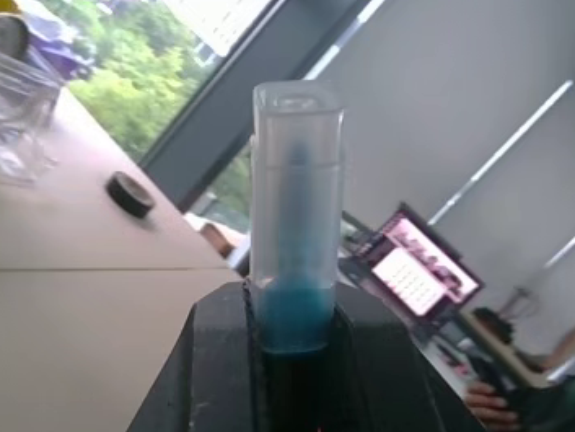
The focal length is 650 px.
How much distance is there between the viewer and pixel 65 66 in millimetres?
552

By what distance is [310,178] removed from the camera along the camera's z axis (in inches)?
3.07

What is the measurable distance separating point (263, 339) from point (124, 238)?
1.466ft

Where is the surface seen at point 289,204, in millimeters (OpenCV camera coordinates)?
(0, -1, 78)

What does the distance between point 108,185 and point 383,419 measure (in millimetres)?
544

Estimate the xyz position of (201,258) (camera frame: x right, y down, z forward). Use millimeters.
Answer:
(-83, 41, 612)

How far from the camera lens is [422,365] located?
7.5 centimetres

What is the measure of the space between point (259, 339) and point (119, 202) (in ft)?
1.648

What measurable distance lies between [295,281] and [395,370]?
0.052 feet

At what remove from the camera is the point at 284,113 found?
0.077 m

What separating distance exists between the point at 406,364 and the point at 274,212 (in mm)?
23

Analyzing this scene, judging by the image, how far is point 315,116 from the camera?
0.077 meters

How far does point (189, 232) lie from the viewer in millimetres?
648

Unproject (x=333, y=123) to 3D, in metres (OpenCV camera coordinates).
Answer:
(0.005, -0.011, 0.078)

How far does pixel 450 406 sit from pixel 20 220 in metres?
0.386

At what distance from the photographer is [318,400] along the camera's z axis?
80 mm

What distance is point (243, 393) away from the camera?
2.64 inches

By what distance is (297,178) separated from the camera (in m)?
0.078
